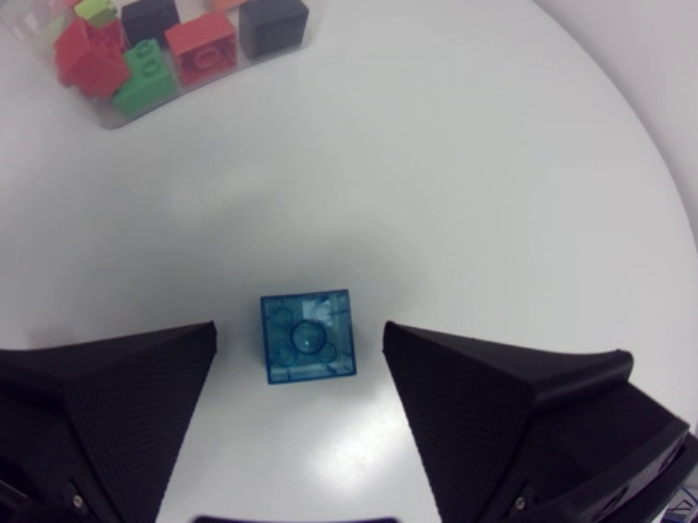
depth order the spot at pixel 77,333 vs the spot at pixel 457,47 - farther:
spot at pixel 457,47
viewer distance to the spot at pixel 397,483 (m):
0.131
the spot at pixel 207,510 camera distance (m):
0.110
greater camera distance (the spot at pixel 181,347, the spot at pixel 537,140):
spot at pixel 537,140
